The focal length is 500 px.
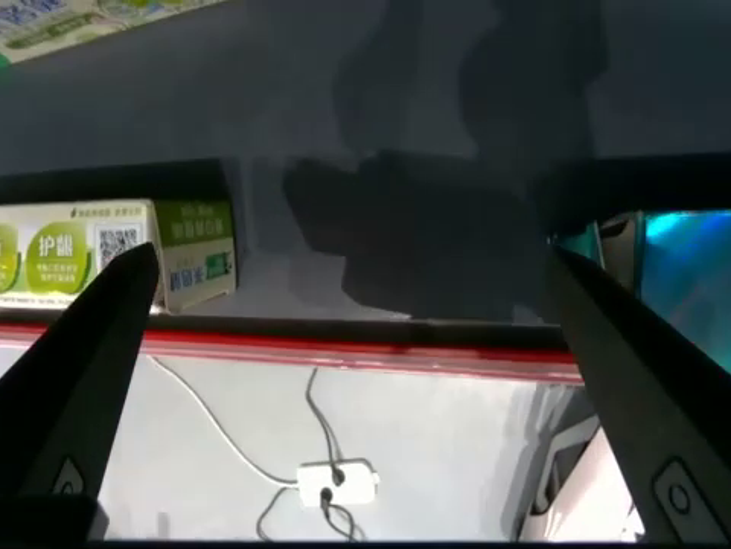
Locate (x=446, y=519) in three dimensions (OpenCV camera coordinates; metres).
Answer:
(0.179, 0.548, 1.113)

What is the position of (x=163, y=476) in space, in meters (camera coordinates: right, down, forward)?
(-0.561, 0.562, 1.307)

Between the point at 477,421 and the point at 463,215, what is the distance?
953 millimetres

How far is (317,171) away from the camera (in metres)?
0.181

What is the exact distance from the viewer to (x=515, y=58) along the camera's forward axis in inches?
6.37

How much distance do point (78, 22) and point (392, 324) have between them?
0.166 meters

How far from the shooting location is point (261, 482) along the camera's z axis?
1218 mm

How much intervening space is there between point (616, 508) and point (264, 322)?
2.771ft

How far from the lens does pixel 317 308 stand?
0.188 metres

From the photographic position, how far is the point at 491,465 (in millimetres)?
1056

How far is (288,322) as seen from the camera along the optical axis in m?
0.193

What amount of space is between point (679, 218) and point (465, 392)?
0.964m

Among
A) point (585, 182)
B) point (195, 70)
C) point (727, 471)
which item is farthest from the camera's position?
point (195, 70)

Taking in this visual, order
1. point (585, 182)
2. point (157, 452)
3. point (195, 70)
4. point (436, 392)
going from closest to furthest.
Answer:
point (585, 182), point (195, 70), point (436, 392), point (157, 452)

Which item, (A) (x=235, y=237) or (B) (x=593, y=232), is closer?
(B) (x=593, y=232)

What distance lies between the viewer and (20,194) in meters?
0.220

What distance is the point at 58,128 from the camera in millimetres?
207

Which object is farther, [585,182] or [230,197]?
[230,197]

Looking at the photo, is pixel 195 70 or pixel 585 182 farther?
pixel 195 70

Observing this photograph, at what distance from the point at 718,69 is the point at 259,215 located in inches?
5.86

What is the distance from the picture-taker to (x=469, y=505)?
1.091 metres

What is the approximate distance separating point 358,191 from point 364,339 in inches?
2.19

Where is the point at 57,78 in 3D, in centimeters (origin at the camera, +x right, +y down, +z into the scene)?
(-13.4, -8.5, 20.2)
